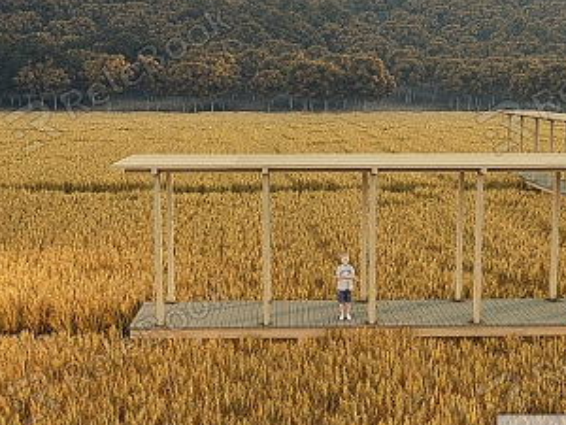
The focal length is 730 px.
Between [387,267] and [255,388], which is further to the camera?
[387,267]

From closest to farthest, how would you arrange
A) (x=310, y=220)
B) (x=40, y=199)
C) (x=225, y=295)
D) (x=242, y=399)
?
(x=242, y=399)
(x=225, y=295)
(x=310, y=220)
(x=40, y=199)

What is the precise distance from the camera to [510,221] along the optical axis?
2178 centimetres

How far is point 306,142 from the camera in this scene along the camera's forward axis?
1857 inches

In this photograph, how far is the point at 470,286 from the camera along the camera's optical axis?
15.1 m

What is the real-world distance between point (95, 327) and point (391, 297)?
17.9 feet

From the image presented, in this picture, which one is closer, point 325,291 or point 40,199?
point 325,291

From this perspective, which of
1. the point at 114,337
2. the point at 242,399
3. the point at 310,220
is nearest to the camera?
the point at 242,399

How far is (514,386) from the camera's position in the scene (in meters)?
9.47

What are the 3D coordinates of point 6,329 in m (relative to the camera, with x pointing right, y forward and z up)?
(-4.76, 12.93, -1.99)

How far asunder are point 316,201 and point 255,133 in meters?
31.6

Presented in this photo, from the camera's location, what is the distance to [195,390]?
9.50 m

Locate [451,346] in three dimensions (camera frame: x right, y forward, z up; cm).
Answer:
(260, 1137, -204)

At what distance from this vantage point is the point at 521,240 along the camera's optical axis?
18784mm

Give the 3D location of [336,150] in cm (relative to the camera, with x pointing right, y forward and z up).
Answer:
(305, 4108, 356)

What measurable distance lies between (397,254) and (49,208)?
1248 centimetres

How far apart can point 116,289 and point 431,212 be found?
11987mm

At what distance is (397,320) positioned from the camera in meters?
12.1

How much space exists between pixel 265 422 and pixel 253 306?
4.63 metres

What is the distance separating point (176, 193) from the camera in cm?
2758

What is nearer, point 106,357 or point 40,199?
point 106,357

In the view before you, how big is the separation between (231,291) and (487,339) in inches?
195

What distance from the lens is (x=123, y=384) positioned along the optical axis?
31.4 feet
